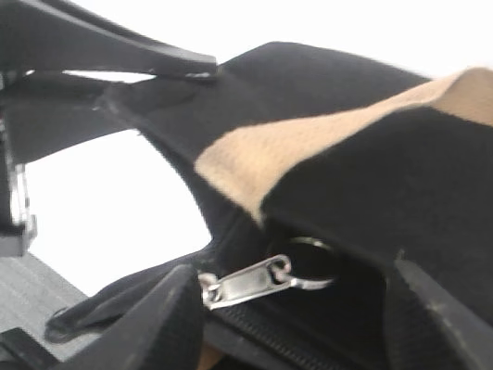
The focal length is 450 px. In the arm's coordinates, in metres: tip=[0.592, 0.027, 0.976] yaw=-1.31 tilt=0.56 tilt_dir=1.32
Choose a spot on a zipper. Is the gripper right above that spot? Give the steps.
Zipper: at (316, 358)
Where the gripper would land: (325, 279)
Offset right in the image ≈ 0.002 m
Offset up in the image ≈ -0.020 m
Image right, in the arm's axes = (cos(yaw), sin(yaw)) = (cos(-1.31), sin(-1.31)) = (0.258, -0.966)
Image up, in the arm's axes = (-sin(yaw), cos(yaw)) = (0.966, 0.258)
Move = offset right · image right + offset up · image up = 0.002 · (0.258, -0.966) + (-0.020) · (0.966, 0.258) = (-0.019, -0.007) m
Goal = tip + move = (0.592, 0.027) + (-0.019, -0.007) = (0.573, 0.020) m
Length of the move = √((-0.019)² + (-0.007)²) = 0.02025 m
Lined up (within 0.02 m)? 0.02025 ≥ 0.02, so no
